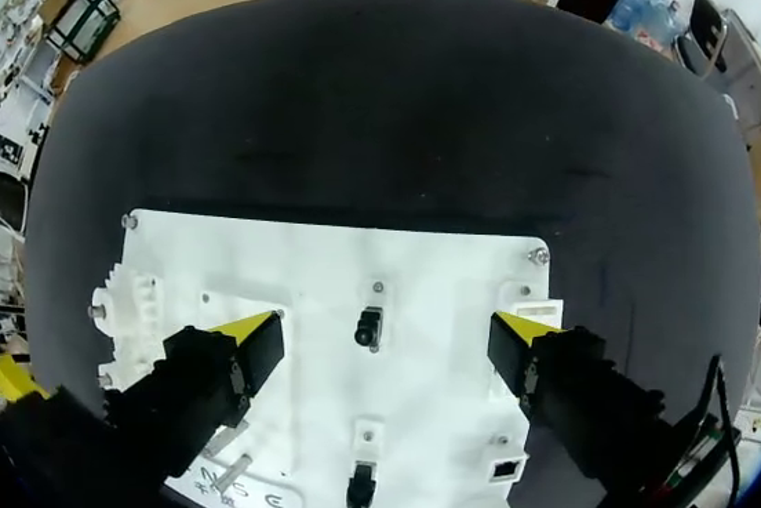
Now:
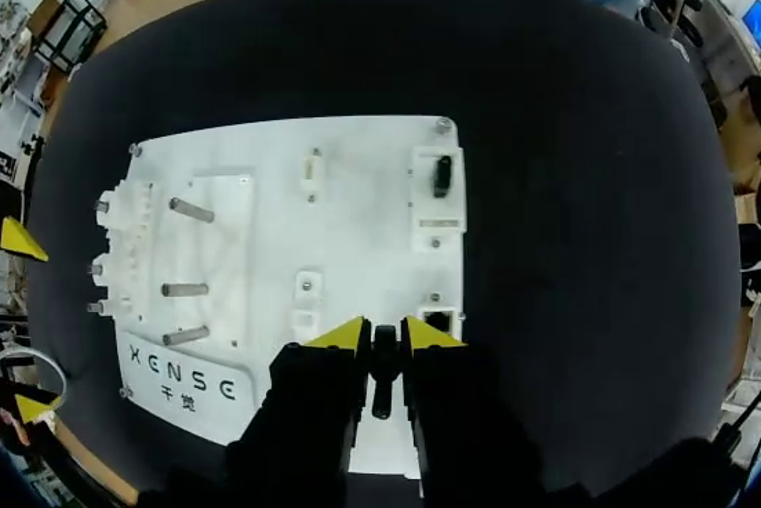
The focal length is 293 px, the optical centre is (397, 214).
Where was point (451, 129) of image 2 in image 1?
[546, 258]
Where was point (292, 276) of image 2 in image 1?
[349, 422]
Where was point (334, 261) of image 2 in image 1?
[398, 411]
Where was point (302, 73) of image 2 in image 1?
[345, 152]
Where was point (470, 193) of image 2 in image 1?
hidden
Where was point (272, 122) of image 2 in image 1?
[308, 228]
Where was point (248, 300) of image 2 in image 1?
[296, 437]
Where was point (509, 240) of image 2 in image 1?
hidden
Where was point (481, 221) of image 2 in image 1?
hidden
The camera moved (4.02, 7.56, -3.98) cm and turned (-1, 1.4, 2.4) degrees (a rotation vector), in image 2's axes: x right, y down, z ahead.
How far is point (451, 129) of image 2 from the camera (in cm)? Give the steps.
Match in image 1: (546, 258)
Lens distortion: too large to triangulate
Depth by eye ≈ 18.9 cm
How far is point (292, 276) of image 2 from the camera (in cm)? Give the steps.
Match in image 1: (349, 422)
Lens distortion: too large to triangulate
Depth by eye ≈ 17.1 cm
